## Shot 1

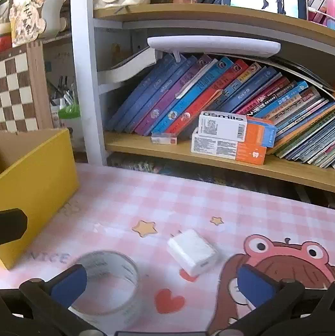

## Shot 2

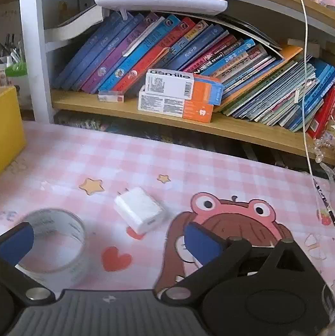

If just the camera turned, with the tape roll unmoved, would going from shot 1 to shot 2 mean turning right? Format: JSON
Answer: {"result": "yes"}
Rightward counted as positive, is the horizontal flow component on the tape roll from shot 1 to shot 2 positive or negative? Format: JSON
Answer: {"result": "negative"}
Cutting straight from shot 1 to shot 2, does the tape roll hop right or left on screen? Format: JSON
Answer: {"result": "left"}
